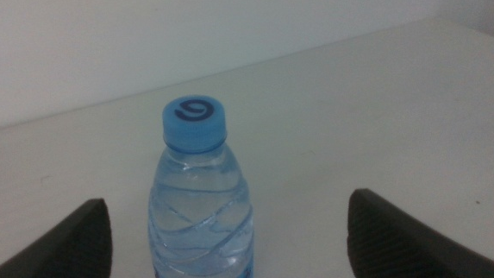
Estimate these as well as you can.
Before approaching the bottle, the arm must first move 1 inch left and 2 inches down.
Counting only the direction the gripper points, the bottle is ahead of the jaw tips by 3 inches.
